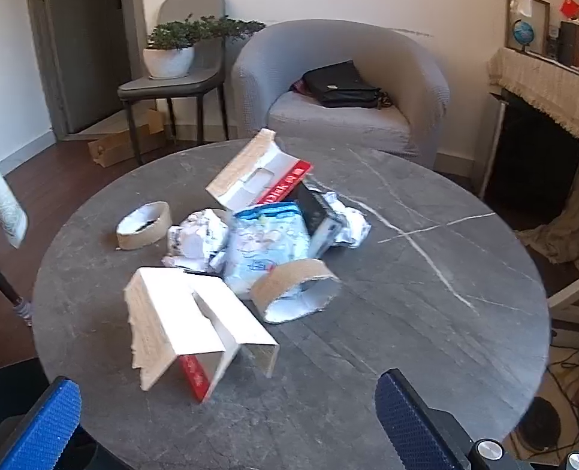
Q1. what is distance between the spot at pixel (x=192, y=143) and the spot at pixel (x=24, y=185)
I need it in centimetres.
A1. They're about 98.3 cm apart.

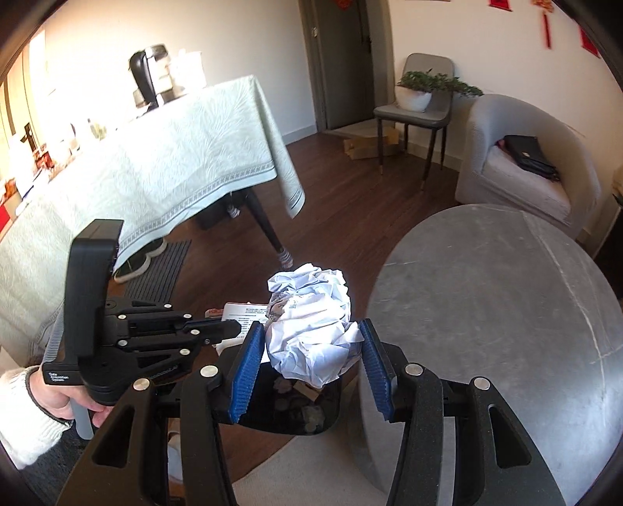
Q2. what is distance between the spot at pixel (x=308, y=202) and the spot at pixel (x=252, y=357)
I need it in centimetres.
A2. They're about 127.4 cm apart.

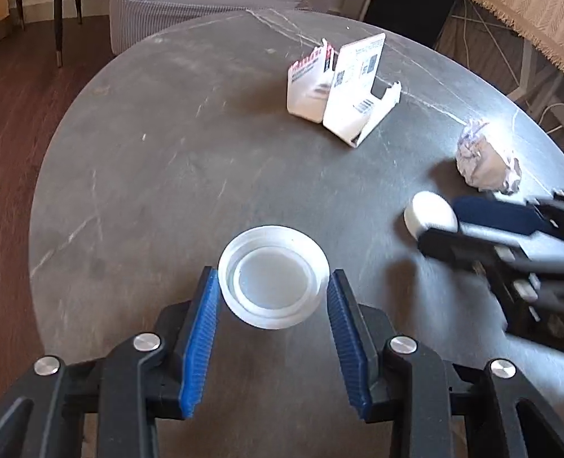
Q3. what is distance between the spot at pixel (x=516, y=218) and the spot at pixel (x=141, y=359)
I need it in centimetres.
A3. They're about 18.5 cm apart.

